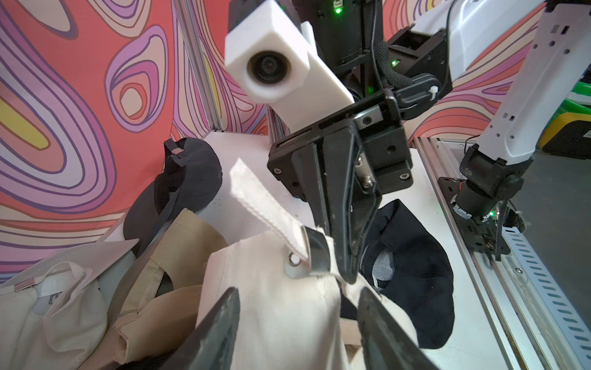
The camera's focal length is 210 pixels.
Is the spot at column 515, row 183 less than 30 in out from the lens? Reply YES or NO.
YES

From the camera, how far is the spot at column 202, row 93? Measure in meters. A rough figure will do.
approx. 0.74 m

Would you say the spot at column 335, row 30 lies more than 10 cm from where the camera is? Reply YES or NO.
YES

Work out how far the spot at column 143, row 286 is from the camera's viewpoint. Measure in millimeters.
approx. 296 mm

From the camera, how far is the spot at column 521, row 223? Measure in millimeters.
approx. 433 mm

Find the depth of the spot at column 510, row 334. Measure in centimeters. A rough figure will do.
approx. 30 cm

